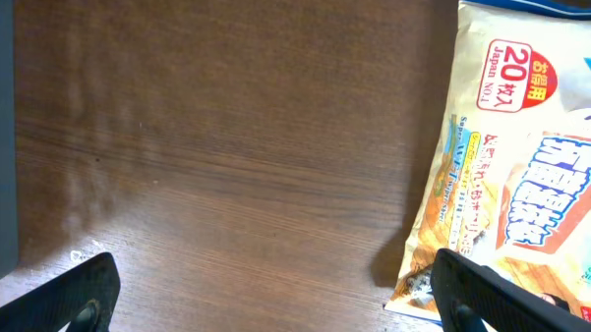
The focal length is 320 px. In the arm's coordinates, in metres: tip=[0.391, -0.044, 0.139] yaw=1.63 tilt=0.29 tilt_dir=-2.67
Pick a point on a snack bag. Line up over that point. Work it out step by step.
Snack bag: pixel (504, 209)
Going straight down, the gripper lands at: (299, 165)
Gap right in the image ~ 0.128 m
Gap up in the image ~ -0.016 m
Image right, in the arm's axes = (cos(yaw), sin(yaw)) = (cos(1.63), sin(1.63)) = (-0.059, 0.998)
Image up, in the arm's axes = (-sin(yaw), cos(yaw)) = (-0.998, -0.059)
Move = gap right * image right + gap up * image up = 0.128 * (-0.059, 0.998) + (-0.016) * (-0.998, -0.059) = (0.008, 0.129) m
New position = tip + move = (0.391, -0.044) + (0.008, 0.129) = (0.399, 0.085) m
Distance to move = sqrt(0.008**2 + 0.129**2) = 0.129 m
Lined up already (within 0.02 m)? 0.129 >= 0.02, so no
